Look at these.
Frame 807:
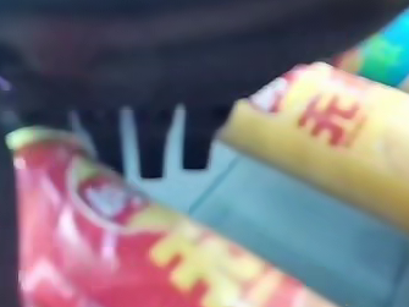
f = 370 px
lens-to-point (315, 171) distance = 154 millimeters
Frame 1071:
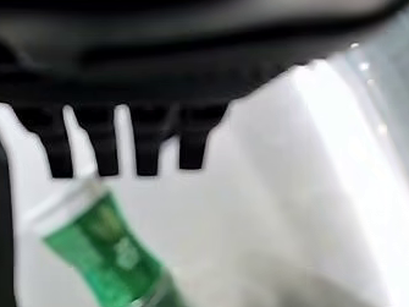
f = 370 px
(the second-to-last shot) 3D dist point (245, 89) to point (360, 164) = 93 millimeters
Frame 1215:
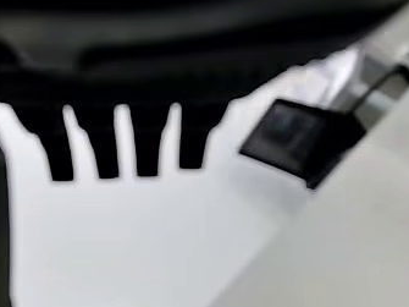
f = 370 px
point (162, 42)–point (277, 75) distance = 28 millimeters
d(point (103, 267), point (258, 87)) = 803 millimeters
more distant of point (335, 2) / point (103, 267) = point (103, 267)
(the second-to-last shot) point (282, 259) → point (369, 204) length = 55 millimeters
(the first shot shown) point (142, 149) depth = 120 millimeters
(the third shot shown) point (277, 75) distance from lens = 78 millimeters
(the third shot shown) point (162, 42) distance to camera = 60 millimeters
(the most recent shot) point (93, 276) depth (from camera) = 781 millimeters
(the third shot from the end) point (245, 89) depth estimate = 67 millimeters
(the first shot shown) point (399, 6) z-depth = 61 millimeters
